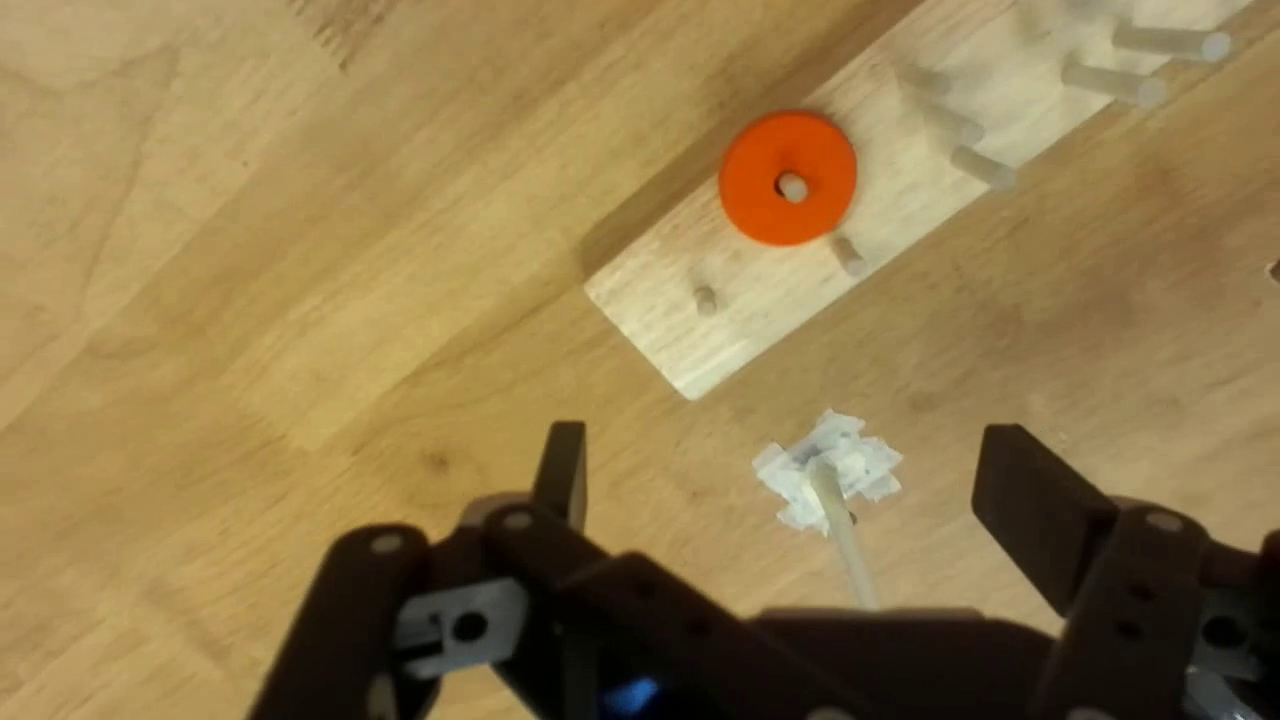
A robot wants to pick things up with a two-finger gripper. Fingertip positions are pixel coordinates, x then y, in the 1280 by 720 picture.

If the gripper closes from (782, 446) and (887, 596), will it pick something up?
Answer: Yes

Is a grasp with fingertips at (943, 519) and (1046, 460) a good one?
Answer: No

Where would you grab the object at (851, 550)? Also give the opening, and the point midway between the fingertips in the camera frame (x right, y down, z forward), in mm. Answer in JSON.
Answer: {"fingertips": [[801, 533], [880, 506]], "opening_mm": 30, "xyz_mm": [73, 57, 269]}

